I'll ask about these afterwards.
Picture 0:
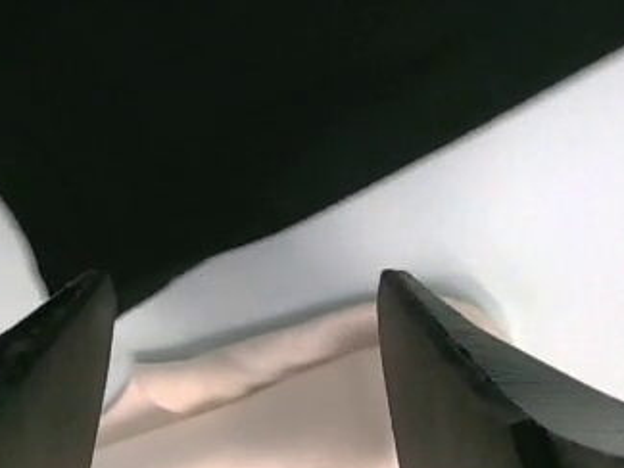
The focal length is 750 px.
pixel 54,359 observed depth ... 10.3 cm
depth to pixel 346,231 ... 18.6 cm
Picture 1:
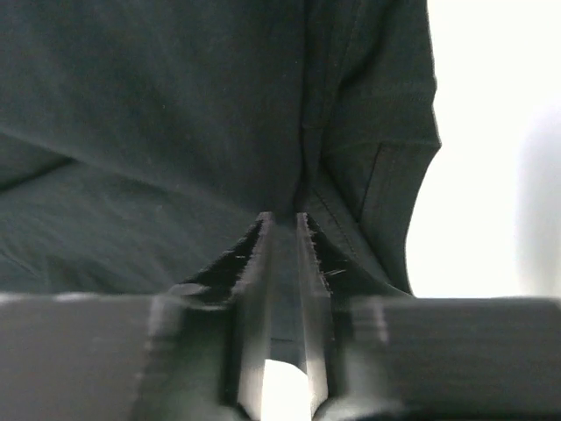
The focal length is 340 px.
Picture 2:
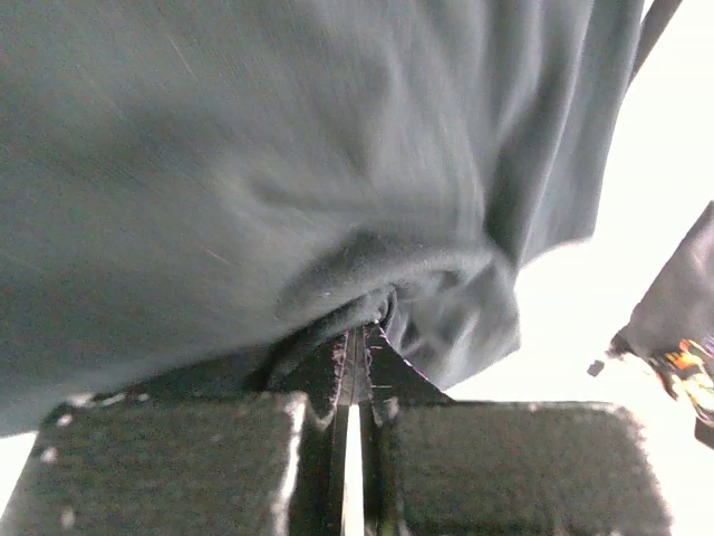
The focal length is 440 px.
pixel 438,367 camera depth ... 20.6 cm
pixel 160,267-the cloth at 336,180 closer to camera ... Pixel 160,267
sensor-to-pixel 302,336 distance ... 12.9 cm
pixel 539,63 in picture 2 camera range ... 16.2 cm
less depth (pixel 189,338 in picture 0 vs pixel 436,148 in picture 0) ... Pixel 436,148 in picture 0
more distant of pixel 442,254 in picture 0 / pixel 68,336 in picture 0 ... Pixel 442,254 in picture 0
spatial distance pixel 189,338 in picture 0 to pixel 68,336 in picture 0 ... 10.8 cm
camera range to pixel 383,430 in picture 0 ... 19.1 cm
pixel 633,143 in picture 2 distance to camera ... 26.5 cm
